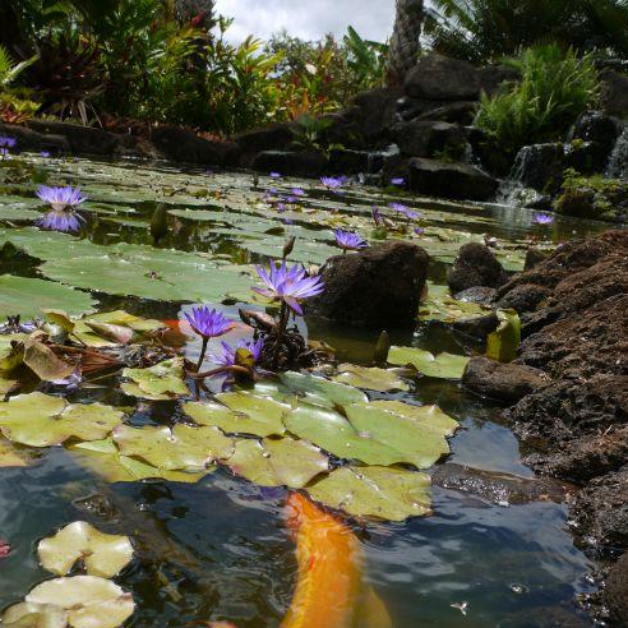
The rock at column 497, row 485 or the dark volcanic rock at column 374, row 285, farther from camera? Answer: The dark volcanic rock, it's more distant.
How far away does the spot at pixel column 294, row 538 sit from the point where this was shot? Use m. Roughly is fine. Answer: Close to 1.2 m.
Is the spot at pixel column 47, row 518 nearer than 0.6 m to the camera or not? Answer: no
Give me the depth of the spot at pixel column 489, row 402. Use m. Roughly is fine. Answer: 1.8 m or so.
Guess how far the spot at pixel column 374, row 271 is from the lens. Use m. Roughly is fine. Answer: I'd estimate 2.2 m.
